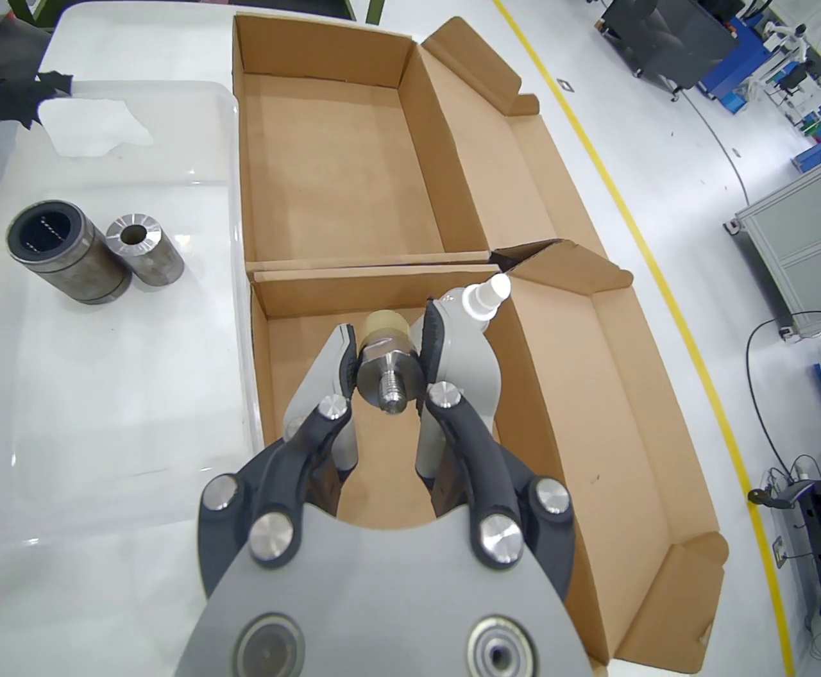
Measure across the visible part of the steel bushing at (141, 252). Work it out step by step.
True size: about 3.8 cm
Edge pixels: (128, 266), (164, 232)
Apparent size = sqrt((164 - 128)^2 + (266 - 232)^2) = 50 px
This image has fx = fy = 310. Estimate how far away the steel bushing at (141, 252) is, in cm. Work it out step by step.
Depth = focal length * true size / apparent size = 310 * 3.8 / 50 = 23.6 cm
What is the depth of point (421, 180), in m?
0.38
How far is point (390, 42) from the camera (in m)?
0.37
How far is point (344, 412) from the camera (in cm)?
8.6
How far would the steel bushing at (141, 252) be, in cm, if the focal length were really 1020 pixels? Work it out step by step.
Depth = focal length * true size / apparent size = 1020 * 3.8 / 50 = 77.5 cm
